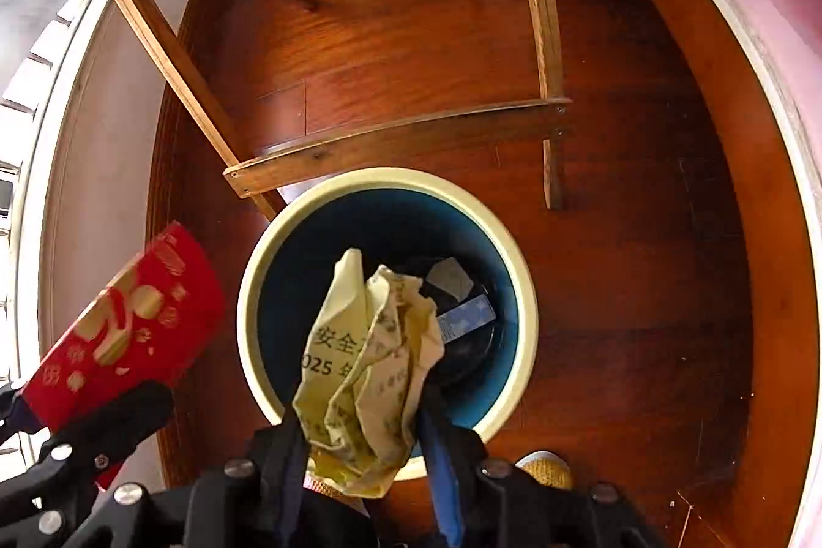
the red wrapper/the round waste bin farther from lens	round waste bin
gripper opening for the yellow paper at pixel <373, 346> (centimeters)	3
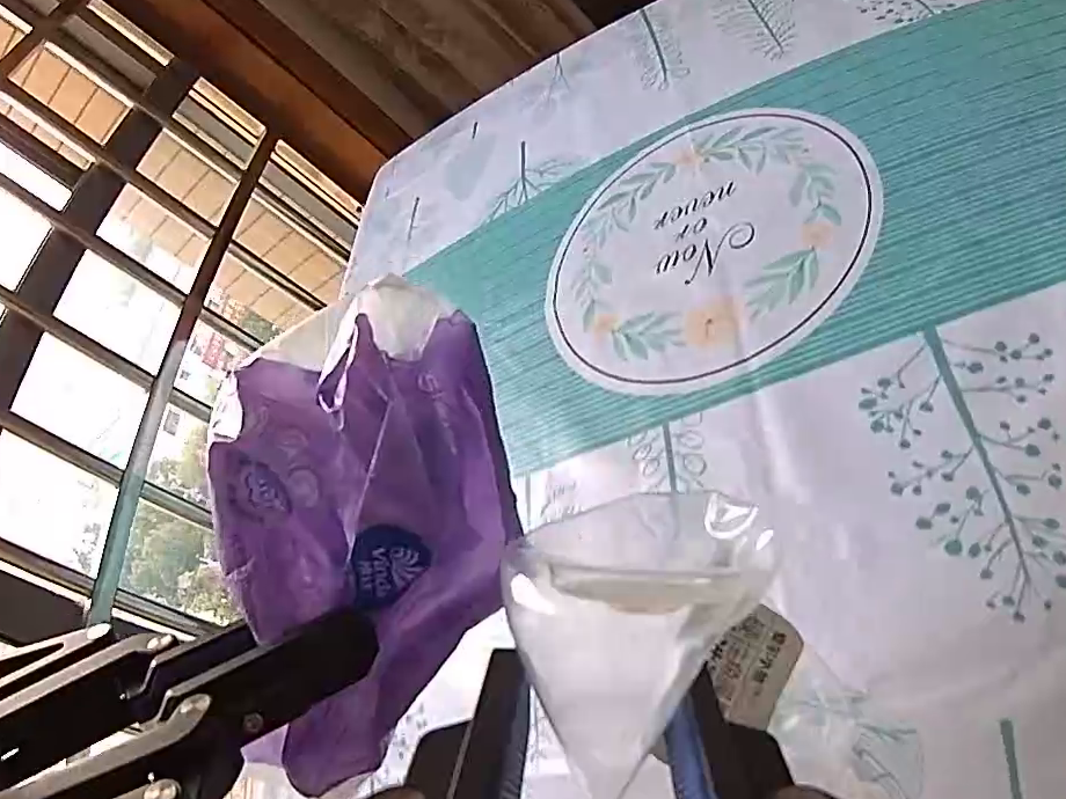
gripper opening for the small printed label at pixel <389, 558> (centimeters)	2
